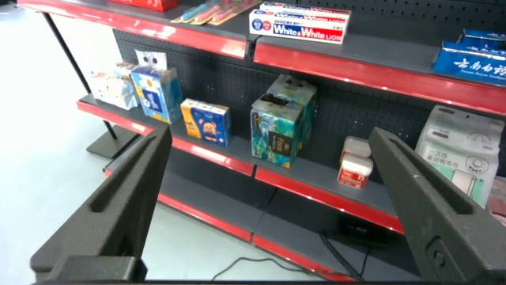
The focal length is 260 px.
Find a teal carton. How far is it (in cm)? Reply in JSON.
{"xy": [277, 119], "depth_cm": 68.9}
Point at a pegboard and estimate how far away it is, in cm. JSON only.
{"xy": [480, 14], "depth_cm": 57.7}
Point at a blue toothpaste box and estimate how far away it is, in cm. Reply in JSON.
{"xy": [489, 39], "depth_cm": 44.7}
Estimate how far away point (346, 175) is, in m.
0.726
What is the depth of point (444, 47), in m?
0.424
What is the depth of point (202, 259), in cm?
104.7
